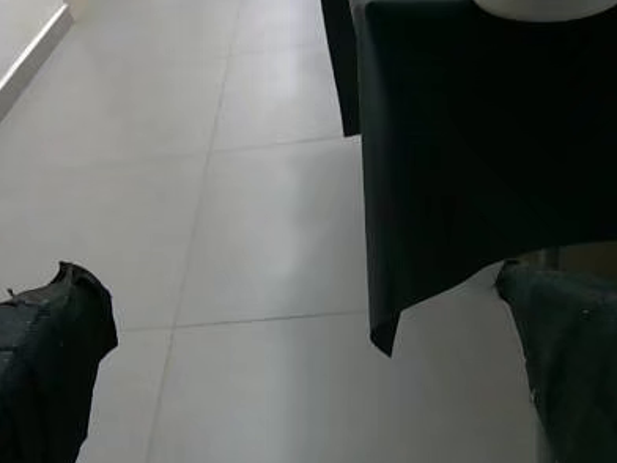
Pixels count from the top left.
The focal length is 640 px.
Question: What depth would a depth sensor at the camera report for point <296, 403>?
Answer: roughly 95.6 cm

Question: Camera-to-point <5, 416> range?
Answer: roughly 6.8 cm

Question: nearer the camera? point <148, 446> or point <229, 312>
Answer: point <148, 446>

